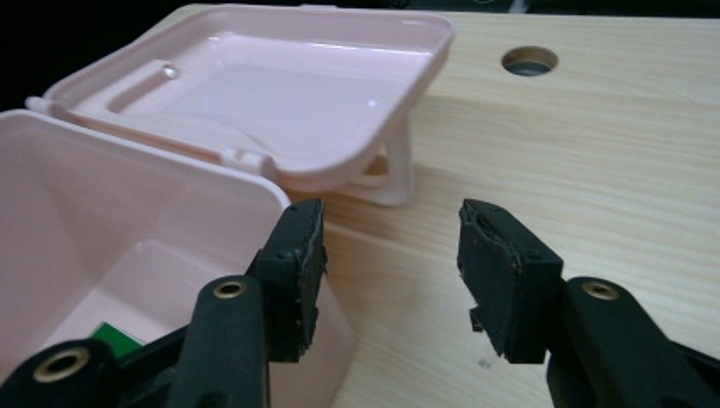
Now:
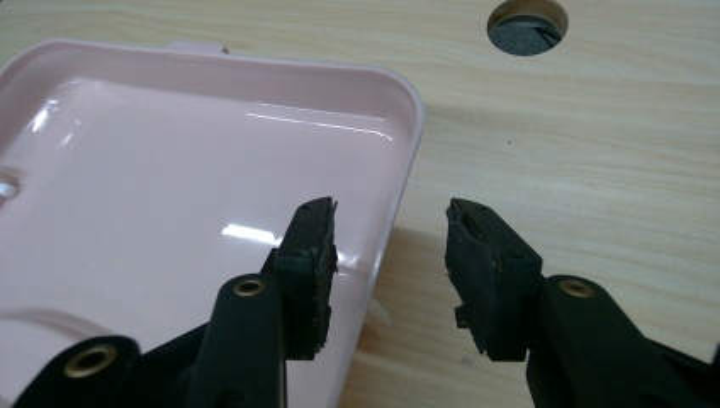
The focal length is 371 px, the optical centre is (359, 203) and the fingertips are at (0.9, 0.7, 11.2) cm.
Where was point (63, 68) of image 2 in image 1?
[223, 24]
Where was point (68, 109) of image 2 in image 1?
[216, 51]
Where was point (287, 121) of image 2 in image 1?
[358, 51]
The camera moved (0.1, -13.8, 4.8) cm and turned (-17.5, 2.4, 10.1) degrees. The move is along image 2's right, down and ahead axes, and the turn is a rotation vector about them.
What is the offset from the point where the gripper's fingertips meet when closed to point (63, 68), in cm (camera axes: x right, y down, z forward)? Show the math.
Match in image 1: (223, 24)
Lens distortion: small
Corrected for the turn = (223, 24) rotated by (17.5, -2.4, -10.1) degrees = (124, -113)
Parallax in y = -113 - 68 = -181 px
Pixels from centre = -113 - 203 = -316 px
Depth = (focal length * move down - pixels from centre * move ahead) / parallax = (371 * (-13.8) - (-316) * 4.8) / (-181) = (-5119.8 - (-1516.8)) / (-181) = -3603 / (-181) = 19.9 cm
Right of the camera: about -16.1 cm
Down from the camera: about -7.3 cm
Offset = (right, down, depth) - fingertips = (-16.1, -7.3, 19.9) - (0.9, 0.7, 11.2) = (-17.0, -8.0, 8.7) cm
Between the fingers? no
